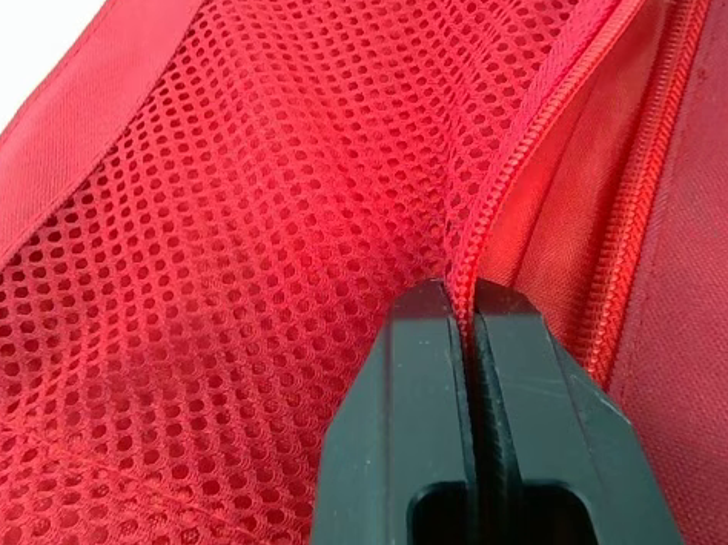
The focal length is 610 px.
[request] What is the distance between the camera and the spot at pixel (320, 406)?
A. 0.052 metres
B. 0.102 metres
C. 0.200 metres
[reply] B
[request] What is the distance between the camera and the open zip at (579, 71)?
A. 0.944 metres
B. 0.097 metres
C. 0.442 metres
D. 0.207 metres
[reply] B
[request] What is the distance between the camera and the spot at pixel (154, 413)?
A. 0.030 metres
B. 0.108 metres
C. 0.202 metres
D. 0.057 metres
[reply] B
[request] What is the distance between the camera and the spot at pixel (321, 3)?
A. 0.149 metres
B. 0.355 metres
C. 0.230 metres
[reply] A
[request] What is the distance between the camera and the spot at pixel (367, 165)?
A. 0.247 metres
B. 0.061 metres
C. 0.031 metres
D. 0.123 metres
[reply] D
